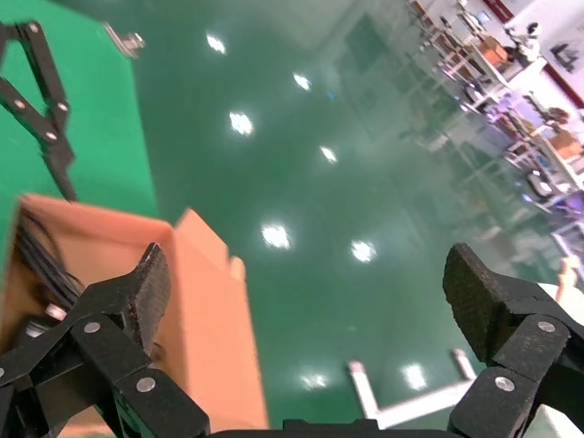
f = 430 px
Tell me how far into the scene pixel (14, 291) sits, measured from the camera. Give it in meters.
About 0.431 meters
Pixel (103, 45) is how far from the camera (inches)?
About 30.2 inches
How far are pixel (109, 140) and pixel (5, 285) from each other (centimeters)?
About 28.5 centimeters
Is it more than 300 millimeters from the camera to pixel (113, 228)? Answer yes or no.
Yes
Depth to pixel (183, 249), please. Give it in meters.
About 0.560 meters
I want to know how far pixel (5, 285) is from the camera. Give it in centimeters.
About 42.8 centimeters
